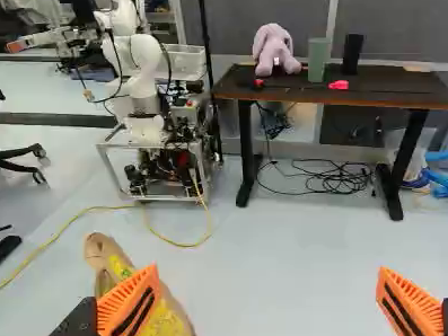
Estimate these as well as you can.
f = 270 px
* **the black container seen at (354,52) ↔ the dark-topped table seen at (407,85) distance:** 0.3 m
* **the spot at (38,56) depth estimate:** 5.8 m
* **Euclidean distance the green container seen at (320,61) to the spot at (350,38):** 0.2 m
